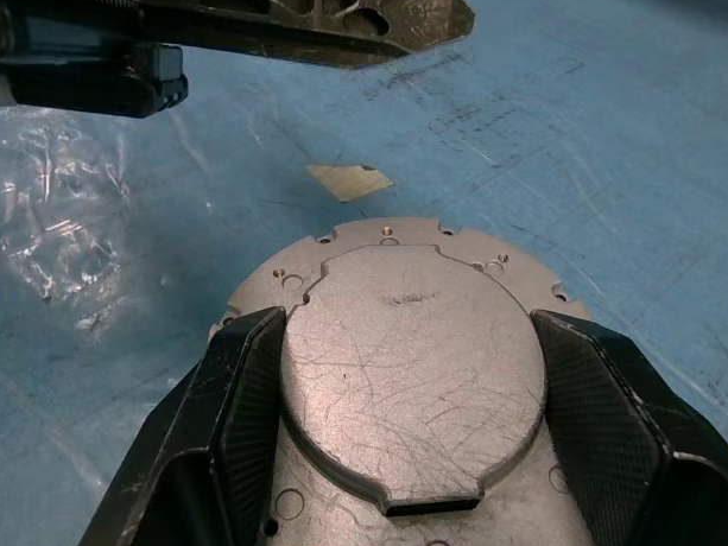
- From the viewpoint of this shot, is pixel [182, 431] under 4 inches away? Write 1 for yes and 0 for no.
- 1
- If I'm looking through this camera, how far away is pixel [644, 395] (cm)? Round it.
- 7 centimetres.
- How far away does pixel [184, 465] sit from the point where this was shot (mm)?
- 59 millimetres.
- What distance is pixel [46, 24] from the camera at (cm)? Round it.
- 7 centimetres.
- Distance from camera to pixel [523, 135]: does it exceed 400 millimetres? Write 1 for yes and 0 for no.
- 0
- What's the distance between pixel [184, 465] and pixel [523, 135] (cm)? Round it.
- 20 centimetres.
